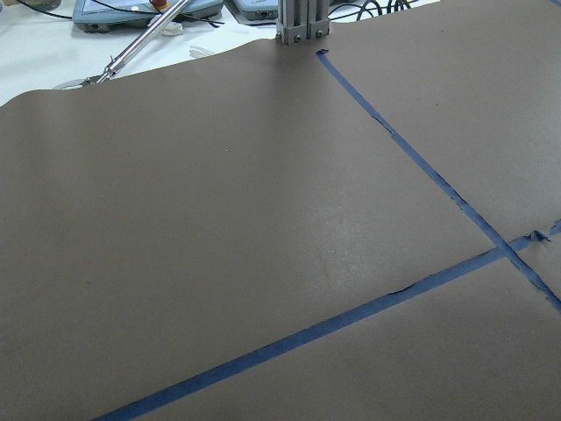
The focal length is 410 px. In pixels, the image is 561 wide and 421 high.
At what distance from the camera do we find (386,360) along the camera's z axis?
28.3cm

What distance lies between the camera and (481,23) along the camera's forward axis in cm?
58.5

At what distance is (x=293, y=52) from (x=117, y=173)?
11.16 inches

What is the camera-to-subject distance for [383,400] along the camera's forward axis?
0.267 m

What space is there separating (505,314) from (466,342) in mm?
40

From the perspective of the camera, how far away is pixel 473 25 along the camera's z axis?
58.0 cm

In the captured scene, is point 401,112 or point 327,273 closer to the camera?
point 327,273

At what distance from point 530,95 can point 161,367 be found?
48.5cm

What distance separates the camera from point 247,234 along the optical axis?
0.356 metres

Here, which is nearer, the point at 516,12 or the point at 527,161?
the point at 527,161

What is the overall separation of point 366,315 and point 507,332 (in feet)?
0.331

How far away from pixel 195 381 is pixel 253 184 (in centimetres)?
18.6

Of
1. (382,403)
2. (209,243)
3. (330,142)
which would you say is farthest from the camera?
(330,142)

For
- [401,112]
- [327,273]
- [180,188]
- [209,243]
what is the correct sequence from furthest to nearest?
1. [401,112]
2. [180,188]
3. [209,243]
4. [327,273]

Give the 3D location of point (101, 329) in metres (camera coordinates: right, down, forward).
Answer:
(-0.134, 0.087, 0.304)

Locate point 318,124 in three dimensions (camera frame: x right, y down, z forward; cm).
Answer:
(4.1, -9.6, 44.8)

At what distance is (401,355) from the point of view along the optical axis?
0.285 meters

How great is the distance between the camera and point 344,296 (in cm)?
31.6

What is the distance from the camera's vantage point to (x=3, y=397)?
27.4 centimetres

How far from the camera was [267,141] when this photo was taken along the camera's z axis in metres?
0.432

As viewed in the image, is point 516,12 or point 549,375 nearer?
point 549,375

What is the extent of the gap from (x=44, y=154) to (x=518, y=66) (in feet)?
1.866

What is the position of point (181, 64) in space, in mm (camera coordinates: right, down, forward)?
(-129, -194, 532)
